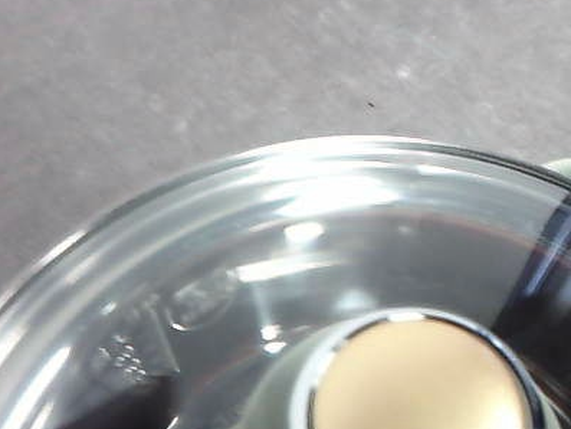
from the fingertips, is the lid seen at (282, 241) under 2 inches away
No.
